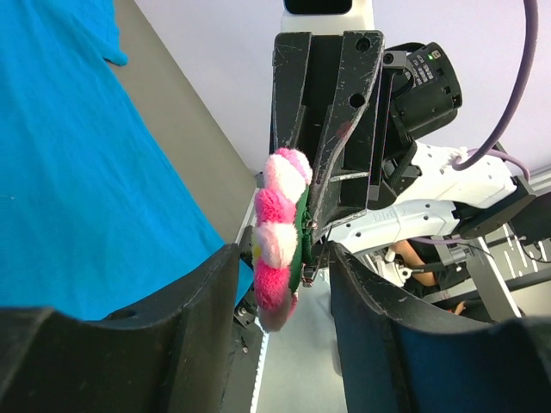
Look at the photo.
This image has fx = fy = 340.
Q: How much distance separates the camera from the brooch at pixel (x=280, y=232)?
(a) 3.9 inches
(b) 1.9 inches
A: (a) 3.9 inches
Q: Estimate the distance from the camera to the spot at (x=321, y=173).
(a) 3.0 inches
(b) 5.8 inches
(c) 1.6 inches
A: (b) 5.8 inches
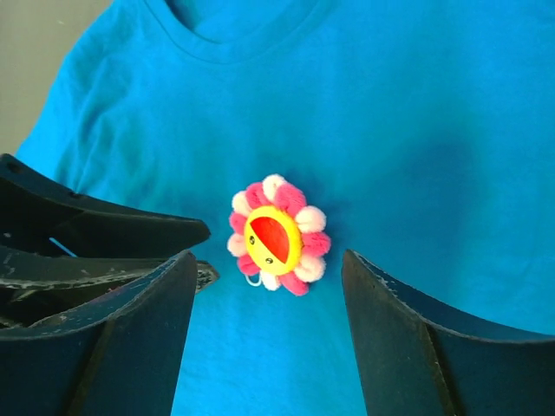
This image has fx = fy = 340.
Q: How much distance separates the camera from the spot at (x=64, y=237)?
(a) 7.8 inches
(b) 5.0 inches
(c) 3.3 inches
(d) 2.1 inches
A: (a) 7.8 inches
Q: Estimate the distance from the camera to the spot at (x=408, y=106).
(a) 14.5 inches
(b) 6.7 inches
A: (b) 6.7 inches
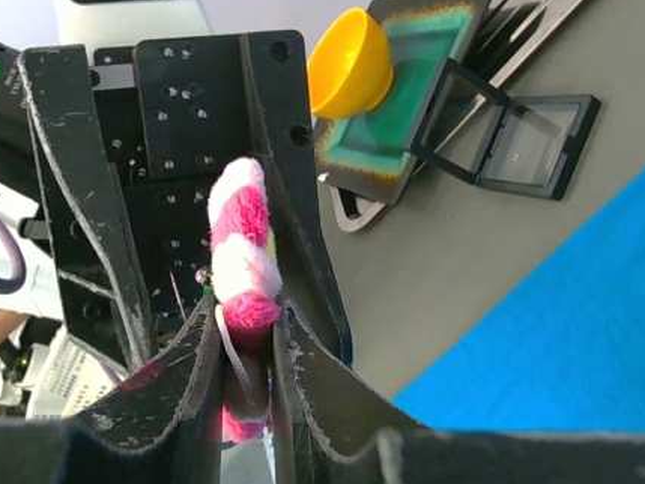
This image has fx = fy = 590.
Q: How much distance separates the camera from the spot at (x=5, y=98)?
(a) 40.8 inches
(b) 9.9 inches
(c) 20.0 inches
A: (b) 9.9 inches
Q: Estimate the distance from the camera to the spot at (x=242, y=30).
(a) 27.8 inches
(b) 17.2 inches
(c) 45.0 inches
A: (a) 27.8 inches
